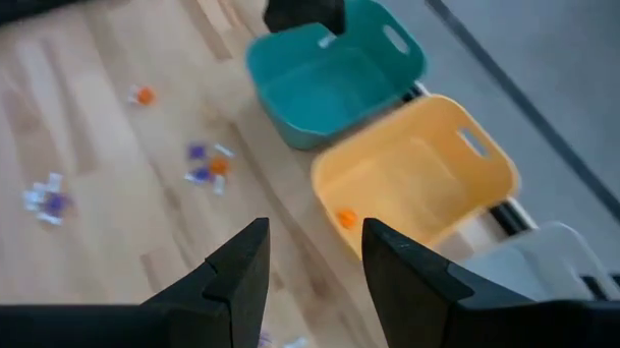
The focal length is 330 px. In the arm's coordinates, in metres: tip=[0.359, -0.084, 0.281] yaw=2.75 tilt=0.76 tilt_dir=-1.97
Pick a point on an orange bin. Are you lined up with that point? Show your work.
Orange bin: at (415, 174)
Going straight down, the gripper lands at: (297, 295)
Error right in the image ≈ 0.153 m
Error up in the image ≈ 0.149 m
Image right, in the arm's axes = (cos(yaw), sin(yaw)) = (cos(2.75), sin(2.75)) = (-0.924, 0.382)
Image up, in the arm's axes = (-sin(yaw), cos(yaw)) = (-0.382, -0.924)
Move = error right × image right + error up × image up = 0.153 × (-0.924, 0.382) + 0.149 × (-0.382, -0.924) = (-0.198, -0.079) m
New position = tip + move = (0.359, -0.084) + (-0.198, -0.079) = (0.161, -0.163) m
Length of the move = √((-0.198)² + (-0.079)²) = 0.213 m
Lined up (within 0.02 m)? 0.213 ≥ 0.02, so no
